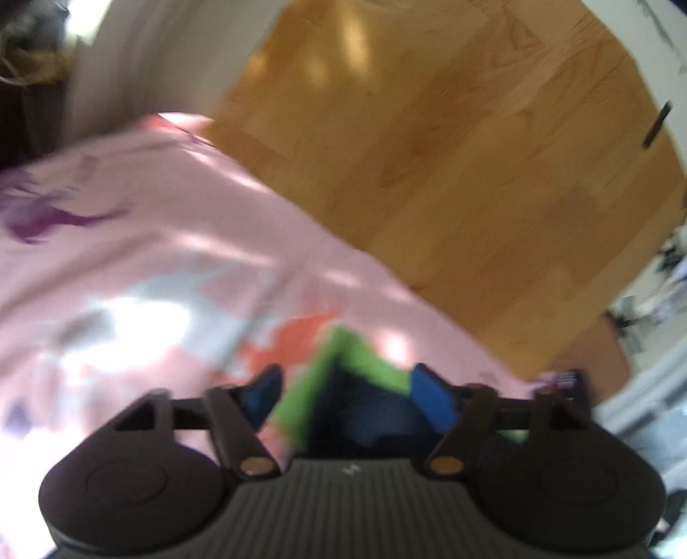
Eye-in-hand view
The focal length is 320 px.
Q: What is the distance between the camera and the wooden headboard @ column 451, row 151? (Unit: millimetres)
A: 410 mm
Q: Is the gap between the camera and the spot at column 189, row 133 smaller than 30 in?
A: yes
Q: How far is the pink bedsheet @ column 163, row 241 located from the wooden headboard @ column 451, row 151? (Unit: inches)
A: 15.1 in
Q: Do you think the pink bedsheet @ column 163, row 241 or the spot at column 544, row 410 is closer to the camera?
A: the spot at column 544, row 410
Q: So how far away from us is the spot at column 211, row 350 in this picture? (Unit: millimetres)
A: 215 mm
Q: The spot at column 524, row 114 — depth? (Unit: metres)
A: 0.354 m
